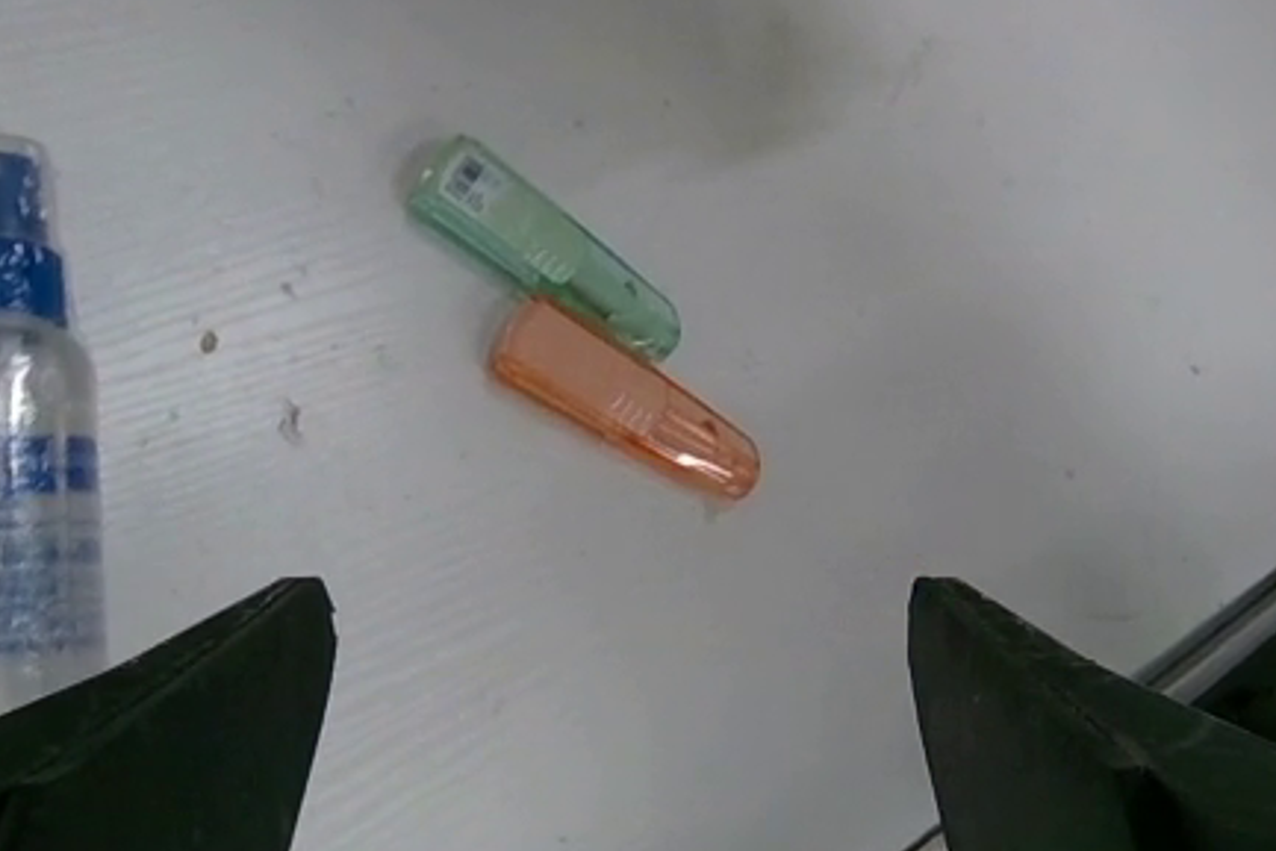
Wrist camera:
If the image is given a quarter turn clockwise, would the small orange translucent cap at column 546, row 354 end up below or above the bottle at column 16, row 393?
below
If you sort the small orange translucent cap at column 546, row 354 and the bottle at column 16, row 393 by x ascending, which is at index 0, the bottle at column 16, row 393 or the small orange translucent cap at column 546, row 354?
the bottle
